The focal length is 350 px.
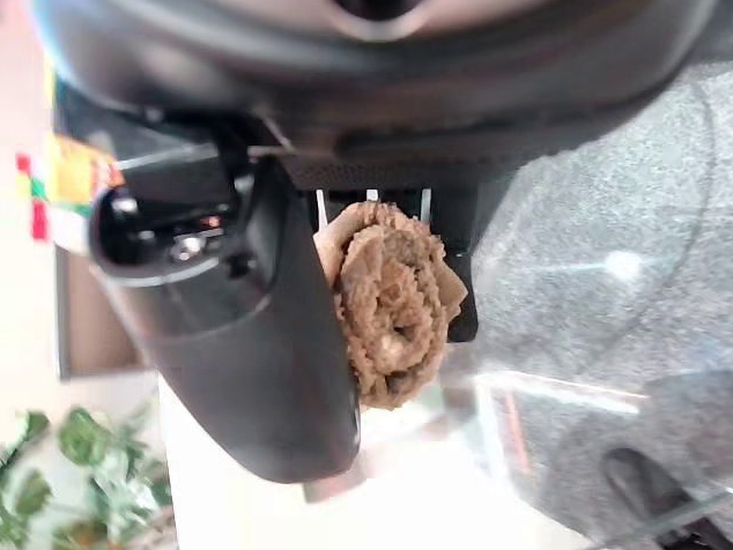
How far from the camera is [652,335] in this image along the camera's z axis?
0.49 meters

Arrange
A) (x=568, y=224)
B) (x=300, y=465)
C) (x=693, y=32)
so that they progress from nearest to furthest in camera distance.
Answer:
(x=693, y=32)
(x=300, y=465)
(x=568, y=224)

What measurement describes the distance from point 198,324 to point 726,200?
2.105 ft

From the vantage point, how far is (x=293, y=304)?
0.07 m

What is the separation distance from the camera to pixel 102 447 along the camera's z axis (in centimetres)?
117.9

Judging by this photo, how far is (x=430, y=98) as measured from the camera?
4.8 cm

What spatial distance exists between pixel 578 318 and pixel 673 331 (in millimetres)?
115

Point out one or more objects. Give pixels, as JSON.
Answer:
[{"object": "cloth", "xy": [392, 300]}]

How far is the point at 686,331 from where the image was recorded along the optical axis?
46.2 cm

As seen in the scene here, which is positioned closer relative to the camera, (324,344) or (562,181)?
(324,344)

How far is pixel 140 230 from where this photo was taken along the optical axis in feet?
0.20

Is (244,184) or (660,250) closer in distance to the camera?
(244,184)

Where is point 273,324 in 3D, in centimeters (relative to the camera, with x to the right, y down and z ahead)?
(-1.8, 0.9, 6.6)

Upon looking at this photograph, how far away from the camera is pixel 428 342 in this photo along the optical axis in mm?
92

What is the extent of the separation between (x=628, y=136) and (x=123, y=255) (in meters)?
0.67

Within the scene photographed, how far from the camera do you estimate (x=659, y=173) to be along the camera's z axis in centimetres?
49.9

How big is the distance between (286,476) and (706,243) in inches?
23.87

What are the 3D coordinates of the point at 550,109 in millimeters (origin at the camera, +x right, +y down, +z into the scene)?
(26, -23, 50)
